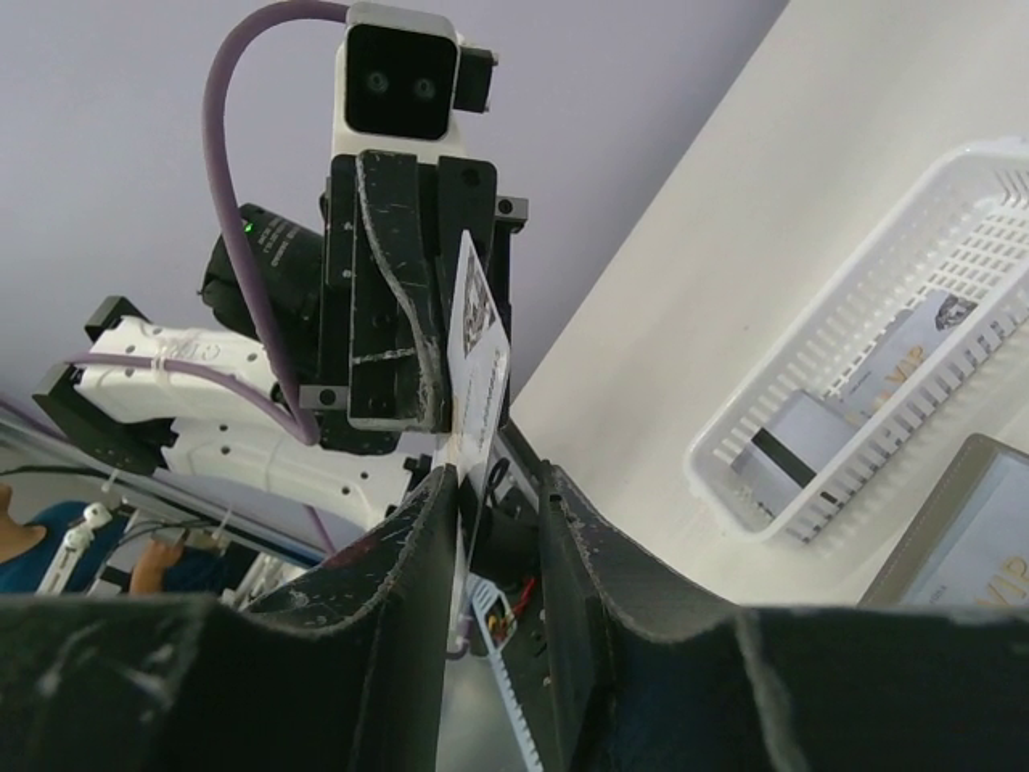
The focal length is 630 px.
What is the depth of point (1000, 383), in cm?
33.3
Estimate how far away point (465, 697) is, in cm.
58.7
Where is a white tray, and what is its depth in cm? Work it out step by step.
Pixel: (955, 237)
Edges: (824, 288), (946, 398)
Apparent size = √((946 − 824)² + (398 − 288)²) = 164 px
Actual size ≈ 10.2 cm
Distance = focal length × actual size / apparent size = 630 × 10.2 / 164 = 39.2 cm
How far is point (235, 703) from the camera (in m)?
0.036
